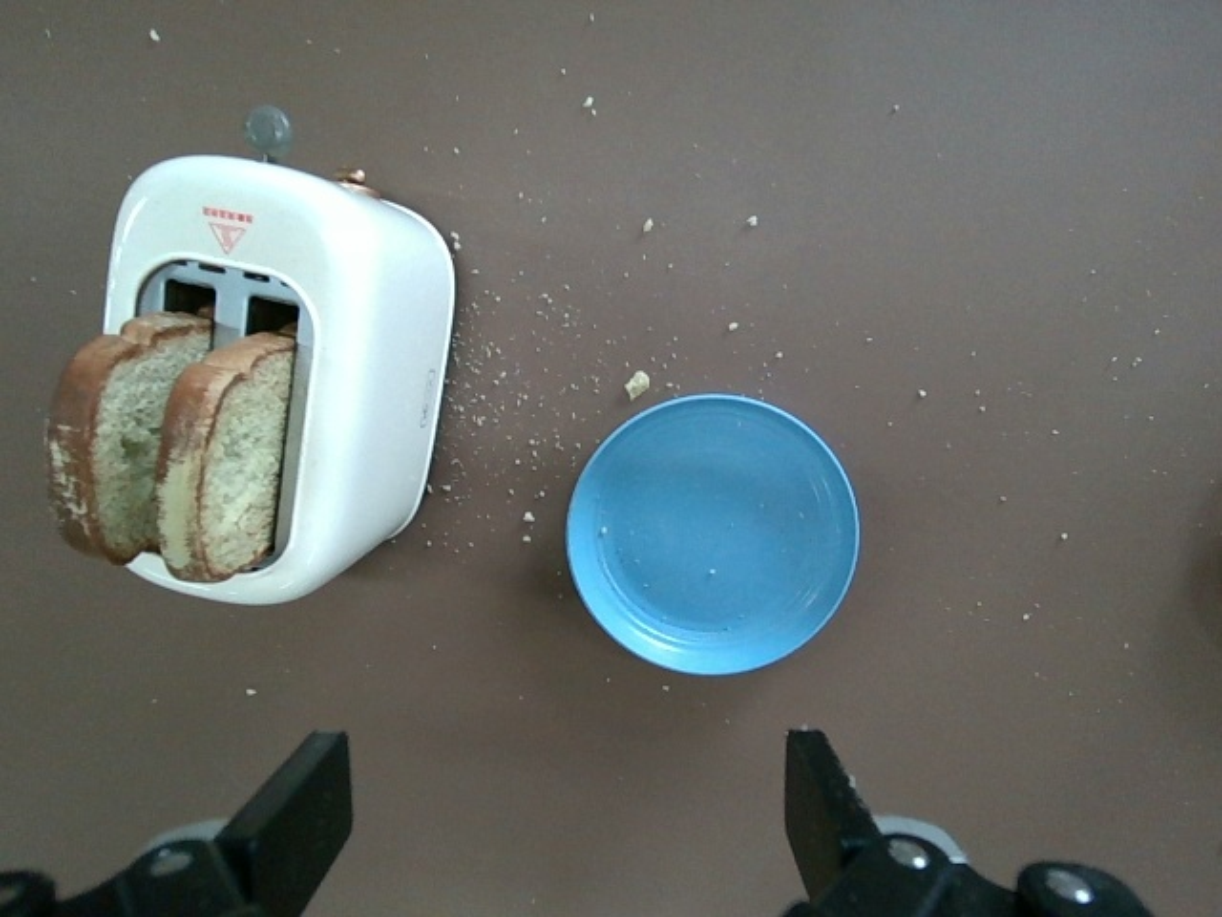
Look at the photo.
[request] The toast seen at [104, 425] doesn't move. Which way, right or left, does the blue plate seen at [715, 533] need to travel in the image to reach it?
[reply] Left
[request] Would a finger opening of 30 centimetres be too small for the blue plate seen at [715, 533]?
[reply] No
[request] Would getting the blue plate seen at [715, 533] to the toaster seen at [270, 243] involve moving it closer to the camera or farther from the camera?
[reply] Closer
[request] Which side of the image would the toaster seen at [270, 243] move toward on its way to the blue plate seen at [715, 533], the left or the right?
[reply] Right
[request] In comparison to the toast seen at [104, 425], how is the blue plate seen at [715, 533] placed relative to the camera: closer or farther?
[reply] Farther
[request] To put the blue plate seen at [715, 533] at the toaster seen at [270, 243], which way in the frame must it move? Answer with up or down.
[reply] Up
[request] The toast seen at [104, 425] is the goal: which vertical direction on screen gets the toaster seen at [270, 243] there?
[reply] Down
